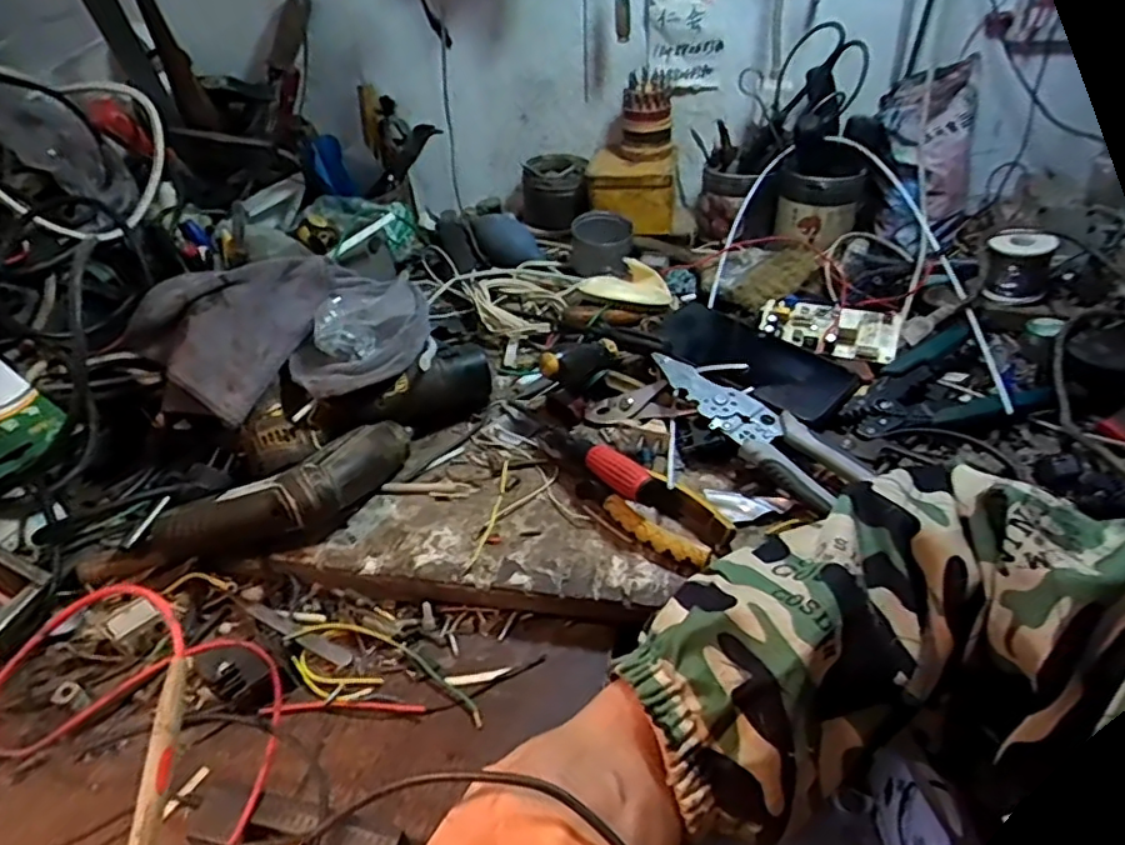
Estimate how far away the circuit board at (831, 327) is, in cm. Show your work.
Edges: (759, 320), (899, 340)
Physical span: about 13.0 cm
Span in the image = sqrt((899 - 759)^2 + (340 - 320)^2) = 141 px
Focal length: about 700 px
Distance from the camera = focal length * physical span / span in the image = 700 * 13.0 / 141 = 64.5 cm
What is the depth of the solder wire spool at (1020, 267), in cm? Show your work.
Edges: (985, 247), (1059, 247)
Physical span: about 7.3 cm
Span in the image = 1059 - 985 = 74 px
Distance from the camera = focal length * physical span / span in the image = 700 * 7.3 / 74 = 69.1 cm
